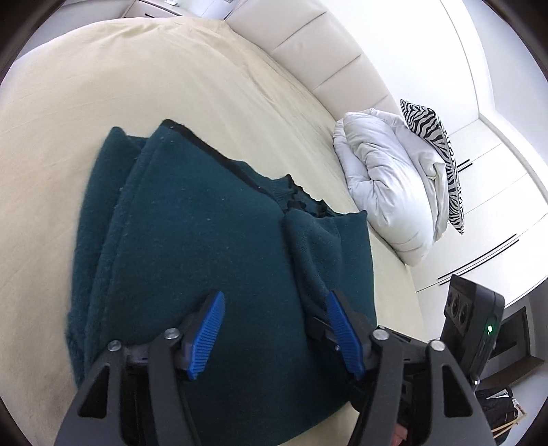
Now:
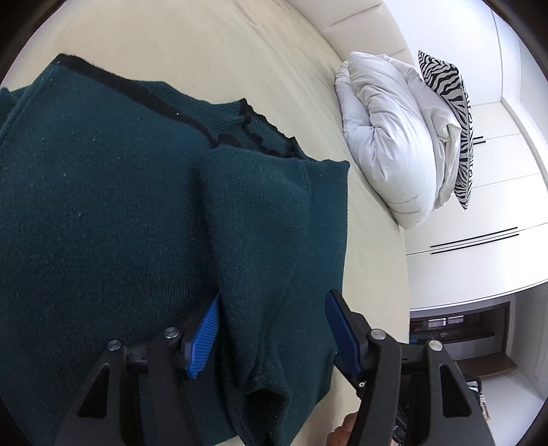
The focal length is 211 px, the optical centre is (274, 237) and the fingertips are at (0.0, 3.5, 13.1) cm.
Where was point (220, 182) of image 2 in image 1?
[299, 229]
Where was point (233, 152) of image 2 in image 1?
[300, 212]
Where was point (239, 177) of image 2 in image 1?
[307, 227]
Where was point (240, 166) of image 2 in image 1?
[306, 221]
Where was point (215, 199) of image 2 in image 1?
[299, 241]
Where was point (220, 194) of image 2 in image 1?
[300, 238]
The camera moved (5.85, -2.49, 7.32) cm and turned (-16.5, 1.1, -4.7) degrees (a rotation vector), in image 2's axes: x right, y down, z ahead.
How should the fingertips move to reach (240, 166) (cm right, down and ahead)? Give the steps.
Same point in image 1: (306, 221)
Lens distortion: small
Without the rotation = (306, 221) rotated by (16.5, -1.1, 4.7) degrees = (308, 160)
Disparity in x = 308 − 240 = 68 px
Pixels from centre = 308 − 274 = 34 px
Depth = (focal length × move right − pixels from centre × move ahead) ÷ disparity = (211 × 5.85 − 34 × 7.32) ÷ 68 = (1234.35 − 248.88) ÷ 68 = 985.47 ÷ 68 = 14.5 cm
Right of the camera ≈ -2.5 cm
Down from the camera ≈ -5.1 cm
From the fingertips = (right, down, depth) − fingertips = (-2.5, -5.1, 14.5) − (0.0, 3.5, 13.1) = (-2.5, -8.6, 1.4) cm
Between the fingers? no
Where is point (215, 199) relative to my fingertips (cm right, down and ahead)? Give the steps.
Same point in image 1: (299, 241)
Lens distortion: small
Without the rotation = (299, 241) rotated by (16.5, -1.1, 4.7) degrees = (298, 181)
Disparity in x = 298 − 215 = 83 px
Pixels from centre = 298 − 274 = 24 px
Depth = (focal length × move right − pixels from centre × move ahead) ÷ disparity = (211 × 5.85 − 24 × 7.32) ÷ 83 = (1234.35 − 175.68) ÷ 83 = 1058.67 ÷ 83 = 12.8 cm
Right of the camera ≈ -3.7 cm
Down from the camera ≈ -2.4 cm
From the fingertips = (right, down, depth) − fingertips = (-3.7, -2.4, 12.8) − (0.0, 3.5, 13.1) = (-3.7, -5.9, -0.3) cm
Between the fingers? no
